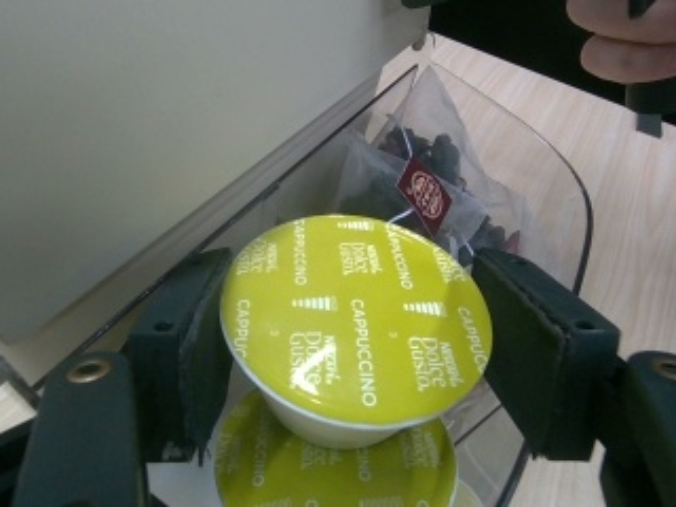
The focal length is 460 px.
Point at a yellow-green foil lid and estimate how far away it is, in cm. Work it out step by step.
Pixel: (355, 324)
Edge pixels: (222, 294), (489, 347)
Size in pixels = sqrt((489 - 222)**2 + (347 - 294)**2) = 272 px
Actual size ~ 4.8 cm
Depth = focal length * actual size / size in pixels = 460 * 4.8 / 272 = 8.1 cm
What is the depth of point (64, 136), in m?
0.06
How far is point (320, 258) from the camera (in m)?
0.09
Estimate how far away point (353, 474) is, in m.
0.09
